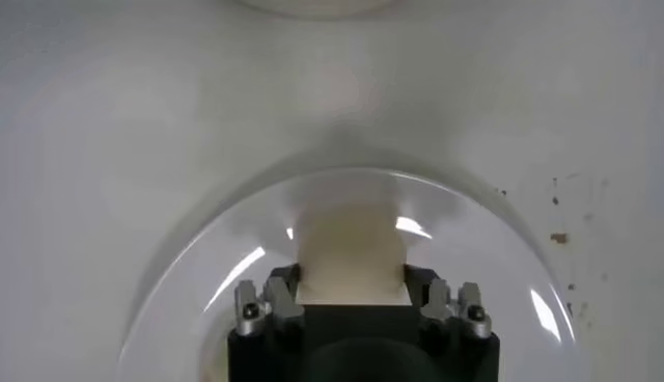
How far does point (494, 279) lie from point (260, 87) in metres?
0.221

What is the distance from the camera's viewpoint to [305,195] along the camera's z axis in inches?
9.07

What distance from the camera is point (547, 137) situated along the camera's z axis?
0.268m

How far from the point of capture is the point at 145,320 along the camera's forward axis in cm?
21.6

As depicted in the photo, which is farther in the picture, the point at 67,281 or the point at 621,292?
the point at 621,292

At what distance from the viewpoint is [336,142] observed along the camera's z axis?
0.832 feet

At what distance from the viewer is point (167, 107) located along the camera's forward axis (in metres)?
0.247

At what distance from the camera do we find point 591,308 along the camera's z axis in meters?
0.261

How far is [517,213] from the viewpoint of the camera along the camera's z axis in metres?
0.262

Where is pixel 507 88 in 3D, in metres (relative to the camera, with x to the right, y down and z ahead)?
(0.137, -0.082, 0.268)

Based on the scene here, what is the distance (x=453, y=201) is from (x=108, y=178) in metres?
0.245

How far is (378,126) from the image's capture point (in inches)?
10.13

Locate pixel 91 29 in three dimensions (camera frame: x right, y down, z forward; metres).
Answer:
(-0.180, -0.120, 0.249)

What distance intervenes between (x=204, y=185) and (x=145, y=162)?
4.5cm

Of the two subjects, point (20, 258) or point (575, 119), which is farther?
point (575, 119)

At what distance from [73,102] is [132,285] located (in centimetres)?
13.9

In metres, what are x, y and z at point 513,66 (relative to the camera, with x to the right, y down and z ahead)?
(0.142, -0.100, 0.270)

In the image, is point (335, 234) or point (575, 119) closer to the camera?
point (335, 234)

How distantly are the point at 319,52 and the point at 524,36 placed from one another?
168mm

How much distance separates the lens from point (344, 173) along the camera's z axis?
0.231 m

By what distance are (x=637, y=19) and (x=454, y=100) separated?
176 millimetres
